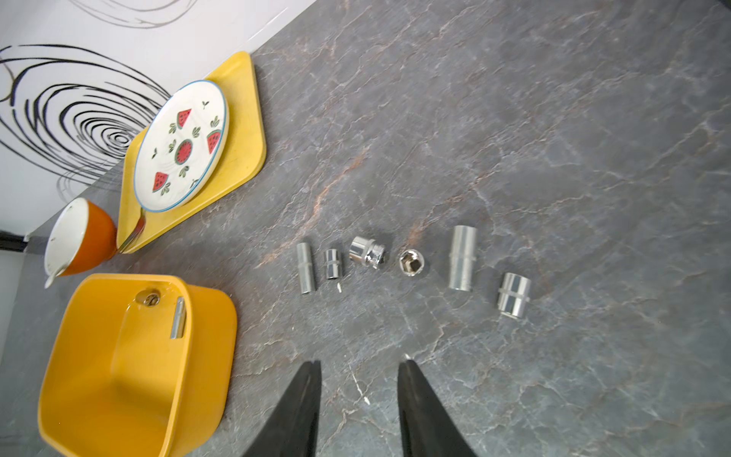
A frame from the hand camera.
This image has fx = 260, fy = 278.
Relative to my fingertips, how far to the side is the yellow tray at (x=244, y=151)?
The left-right offset of the yellow tray with respect to the end effector is 6.2 inches left.
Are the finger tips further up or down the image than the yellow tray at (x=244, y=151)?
In the image, the finger tips appear further down.
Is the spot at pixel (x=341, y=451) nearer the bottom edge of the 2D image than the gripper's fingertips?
Yes.
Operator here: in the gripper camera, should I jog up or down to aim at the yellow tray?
Seen from the hand camera, aiming at the yellow tray calls for a shift up.
